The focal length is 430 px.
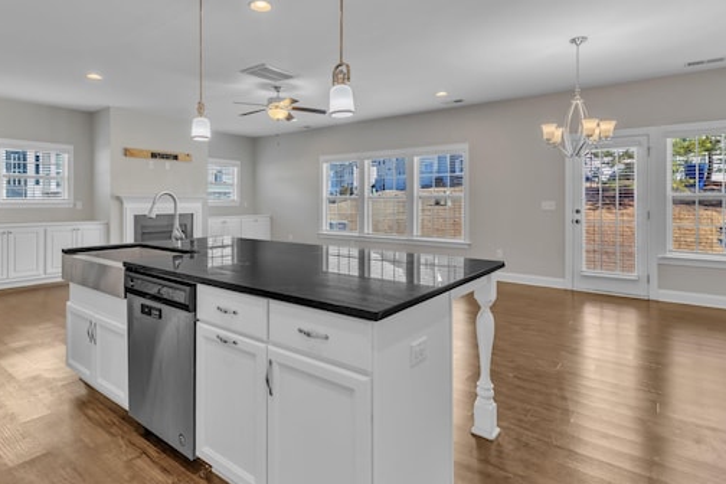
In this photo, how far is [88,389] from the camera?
2731mm

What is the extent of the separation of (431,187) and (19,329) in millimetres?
5846

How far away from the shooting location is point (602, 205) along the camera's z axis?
585cm

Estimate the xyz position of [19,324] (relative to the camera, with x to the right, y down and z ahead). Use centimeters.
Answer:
(-338, 81, 404)

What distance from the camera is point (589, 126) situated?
4.47 meters

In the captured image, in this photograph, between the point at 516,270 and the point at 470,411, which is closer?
the point at 470,411

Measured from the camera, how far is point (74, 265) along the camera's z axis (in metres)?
2.53

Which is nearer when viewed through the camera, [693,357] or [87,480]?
[87,480]

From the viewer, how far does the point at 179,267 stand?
2036 mm

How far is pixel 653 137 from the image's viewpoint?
215 inches

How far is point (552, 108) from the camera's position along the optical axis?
19.9ft

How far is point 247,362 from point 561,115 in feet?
19.0

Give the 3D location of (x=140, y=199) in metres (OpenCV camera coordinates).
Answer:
(-3.59, -0.69, 6.65)

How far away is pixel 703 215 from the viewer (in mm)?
5295

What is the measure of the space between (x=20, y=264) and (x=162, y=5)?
467 centimetres

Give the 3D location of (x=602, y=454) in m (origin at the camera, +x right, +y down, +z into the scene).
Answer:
(1.14, 1.01, 2.25)

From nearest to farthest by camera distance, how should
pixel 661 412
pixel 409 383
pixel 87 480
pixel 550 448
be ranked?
pixel 409 383 < pixel 87 480 < pixel 550 448 < pixel 661 412

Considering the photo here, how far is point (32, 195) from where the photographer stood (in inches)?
242

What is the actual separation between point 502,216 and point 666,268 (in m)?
2.03

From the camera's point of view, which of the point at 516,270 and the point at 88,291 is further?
the point at 516,270

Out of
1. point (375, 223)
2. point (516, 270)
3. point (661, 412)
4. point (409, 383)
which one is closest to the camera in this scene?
point (409, 383)

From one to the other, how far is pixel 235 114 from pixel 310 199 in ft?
8.20

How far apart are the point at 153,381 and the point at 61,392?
1113 mm
